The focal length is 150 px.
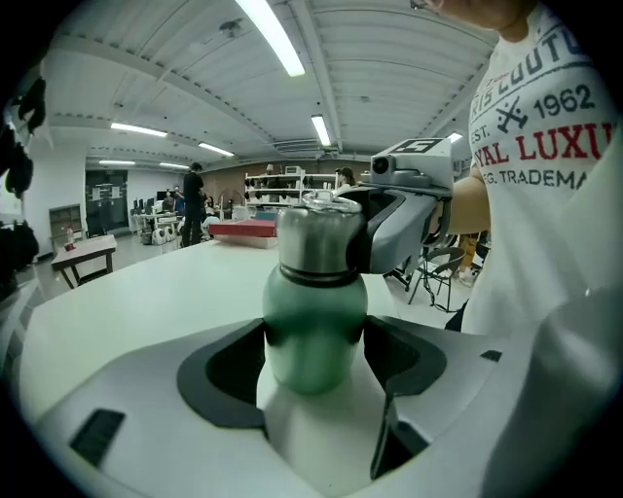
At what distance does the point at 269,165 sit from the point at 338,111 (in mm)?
2633

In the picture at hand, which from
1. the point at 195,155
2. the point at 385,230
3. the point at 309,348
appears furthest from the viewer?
the point at 195,155

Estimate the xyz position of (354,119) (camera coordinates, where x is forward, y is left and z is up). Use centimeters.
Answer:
(244.0, -87.4, 269.3)

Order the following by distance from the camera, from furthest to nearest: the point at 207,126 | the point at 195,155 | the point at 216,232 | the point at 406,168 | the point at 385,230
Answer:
the point at 195,155 > the point at 207,126 > the point at 216,232 > the point at 406,168 > the point at 385,230

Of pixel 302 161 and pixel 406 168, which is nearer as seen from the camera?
pixel 406 168

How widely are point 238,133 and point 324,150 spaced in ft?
7.923

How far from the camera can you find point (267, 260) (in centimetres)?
36.7

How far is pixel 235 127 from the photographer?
2779 millimetres

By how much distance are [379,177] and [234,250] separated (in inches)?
16.66

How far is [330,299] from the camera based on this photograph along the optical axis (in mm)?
81

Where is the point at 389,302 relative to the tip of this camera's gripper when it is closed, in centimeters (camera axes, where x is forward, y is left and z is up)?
(10.4, -11.6, -3.6)

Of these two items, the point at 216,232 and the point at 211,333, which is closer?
the point at 211,333

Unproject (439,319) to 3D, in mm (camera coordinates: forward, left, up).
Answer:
(1145, -1298, -742)

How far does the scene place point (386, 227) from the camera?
0.067m

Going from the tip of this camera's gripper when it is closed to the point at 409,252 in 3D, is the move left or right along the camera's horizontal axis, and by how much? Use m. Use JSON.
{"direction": "right", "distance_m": 0.048}

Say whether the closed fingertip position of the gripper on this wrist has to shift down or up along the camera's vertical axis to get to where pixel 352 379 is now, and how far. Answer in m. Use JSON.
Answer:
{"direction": "down", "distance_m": 0.064}

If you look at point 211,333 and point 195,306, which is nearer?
point 211,333

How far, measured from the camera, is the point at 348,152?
3.909 meters

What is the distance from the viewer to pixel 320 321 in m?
0.082

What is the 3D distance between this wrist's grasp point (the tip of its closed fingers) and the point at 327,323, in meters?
0.029

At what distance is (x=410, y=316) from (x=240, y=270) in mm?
1584

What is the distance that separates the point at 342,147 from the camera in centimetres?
366.9

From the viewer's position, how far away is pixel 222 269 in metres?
0.294

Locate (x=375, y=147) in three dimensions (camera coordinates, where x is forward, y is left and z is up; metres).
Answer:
(3.617, -1.811, 2.925)

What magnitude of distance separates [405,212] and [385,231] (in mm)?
27

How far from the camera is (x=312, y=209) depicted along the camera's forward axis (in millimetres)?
74

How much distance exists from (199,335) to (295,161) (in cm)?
505.9
